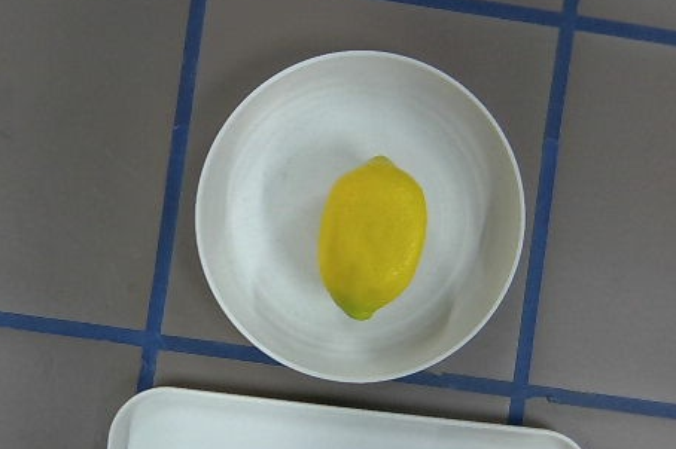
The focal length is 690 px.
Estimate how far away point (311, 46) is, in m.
0.438
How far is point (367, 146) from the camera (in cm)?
43.7
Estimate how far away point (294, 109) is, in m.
0.429
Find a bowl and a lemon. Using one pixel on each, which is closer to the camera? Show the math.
Bowl: at (343, 109), depth: about 43.4 cm
Lemon: at (375, 207), depth: about 38.4 cm
Compare the depths: 38.4 < 43.4
Closer to the camera: lemon
